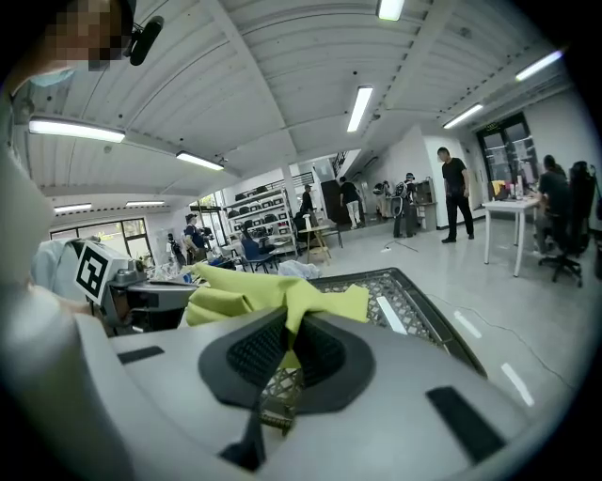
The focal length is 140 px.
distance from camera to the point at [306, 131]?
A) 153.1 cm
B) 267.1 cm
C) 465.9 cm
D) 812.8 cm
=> B) 267.1 cm
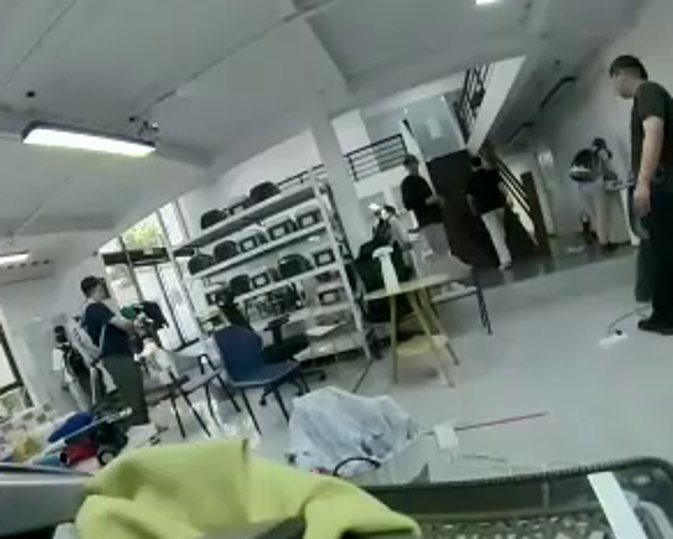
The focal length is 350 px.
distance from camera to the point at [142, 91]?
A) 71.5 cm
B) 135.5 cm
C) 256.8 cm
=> C) 256.8 cm
